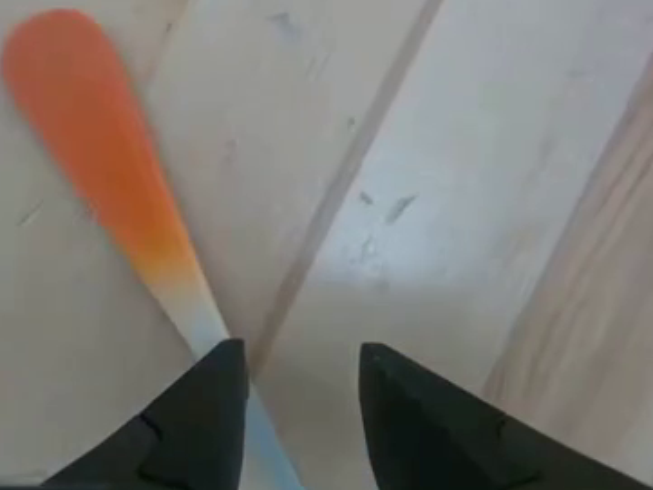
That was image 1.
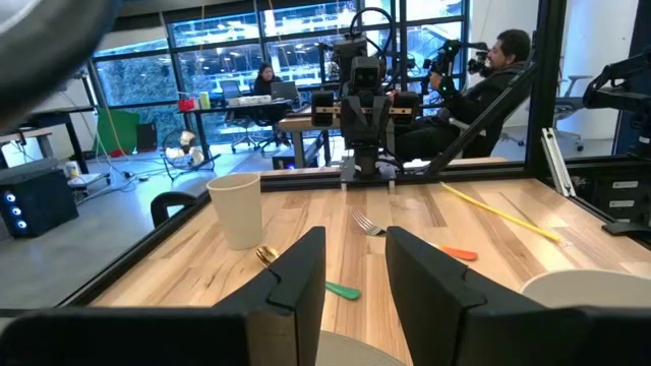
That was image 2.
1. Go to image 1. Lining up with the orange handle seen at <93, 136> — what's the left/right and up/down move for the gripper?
Shift it 0.037 metres to the left and 0.041 metres up.
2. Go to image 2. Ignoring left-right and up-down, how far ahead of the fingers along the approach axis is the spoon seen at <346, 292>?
Around 0.237 metres to go.
